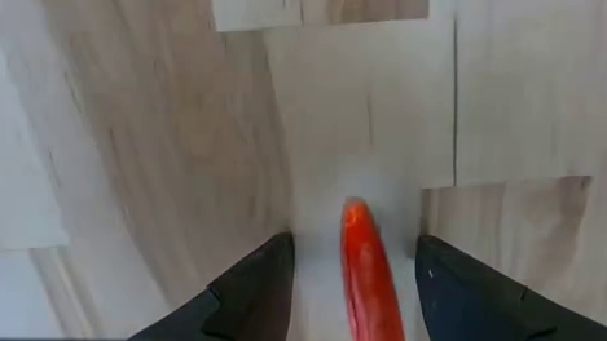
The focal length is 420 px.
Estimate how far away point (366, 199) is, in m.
0.102
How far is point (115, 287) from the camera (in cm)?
10.9
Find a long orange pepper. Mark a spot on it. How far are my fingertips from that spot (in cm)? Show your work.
Where the fingertips would meet: pixel (358, 257), depth: about 11.0 cm
Long orange pepper: pixel (373, 309), depth: about 10.6 cm
Forward = object depth - fingertip depth = 10.6 - 11.0 = -0.4 cm
Right of the fingertips: about 0.3 cm
Down from the fingertips: about 1.2 cm
Straight-line distance = sqrt(forward^2 + right^2 + down^2) = sqrt((-0.4)^2 + 0.3^2 + 1.2^2) = 1.3 cm
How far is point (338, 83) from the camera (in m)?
0.089
